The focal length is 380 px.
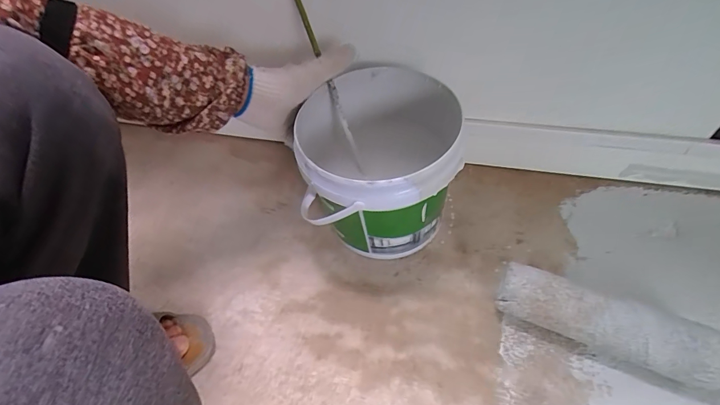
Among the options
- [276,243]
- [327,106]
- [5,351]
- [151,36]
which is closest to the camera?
[5,351]

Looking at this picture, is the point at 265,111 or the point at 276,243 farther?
the point at 276,243

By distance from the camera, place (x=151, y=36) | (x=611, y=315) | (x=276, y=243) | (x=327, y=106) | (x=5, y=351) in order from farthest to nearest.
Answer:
(x=276, y=243) → (x=327, y=106) → (x=611, y=315) → (x=151, y=36) → (x=5, y=351)

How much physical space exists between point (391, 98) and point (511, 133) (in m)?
0.185

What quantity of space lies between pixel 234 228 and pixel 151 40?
0.307m

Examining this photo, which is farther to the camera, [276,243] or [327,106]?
[276,243]

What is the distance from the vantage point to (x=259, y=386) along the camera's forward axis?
453 millimetres

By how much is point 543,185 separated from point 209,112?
18.65 inches

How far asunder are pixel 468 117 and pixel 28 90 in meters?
0.476

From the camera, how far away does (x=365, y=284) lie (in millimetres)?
515

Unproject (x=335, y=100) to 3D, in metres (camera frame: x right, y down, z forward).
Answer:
(-0.032, -0.130, 0.486)

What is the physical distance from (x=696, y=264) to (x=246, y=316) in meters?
0.577

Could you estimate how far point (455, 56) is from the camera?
1.284 feet

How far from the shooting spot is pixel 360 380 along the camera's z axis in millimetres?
450

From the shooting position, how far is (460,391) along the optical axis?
0.431 meters

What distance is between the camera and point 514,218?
1.797 feet

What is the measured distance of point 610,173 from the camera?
55.3 cm

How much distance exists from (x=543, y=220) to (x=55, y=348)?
550 mm

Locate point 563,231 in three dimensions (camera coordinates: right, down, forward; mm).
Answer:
(283, 41, 527)

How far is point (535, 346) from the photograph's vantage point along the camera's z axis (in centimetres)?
44.9

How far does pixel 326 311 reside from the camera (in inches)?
19.69

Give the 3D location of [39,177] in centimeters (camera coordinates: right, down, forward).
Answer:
(-20.8, -1.6, 24.6)

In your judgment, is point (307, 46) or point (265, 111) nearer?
point (265, 111)
